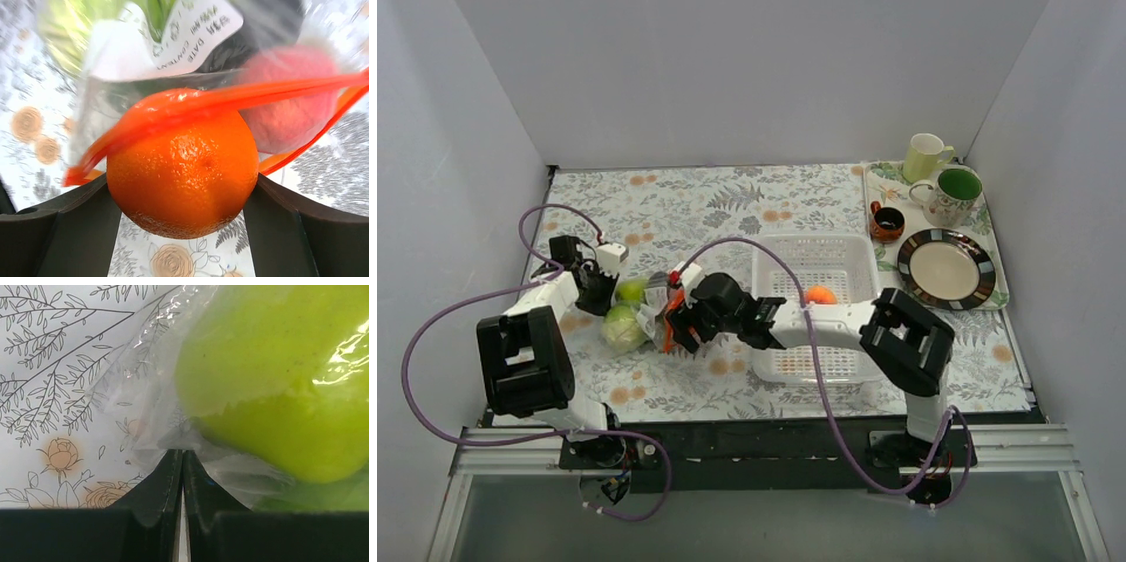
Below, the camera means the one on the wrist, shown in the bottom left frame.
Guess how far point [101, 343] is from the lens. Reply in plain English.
Its depth is about 14.3 centimeters.
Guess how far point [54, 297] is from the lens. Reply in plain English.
Its depth is about 13.6 centimeters.
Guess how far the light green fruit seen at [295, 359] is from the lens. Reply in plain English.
Its depth is about 8.8 centimeters.
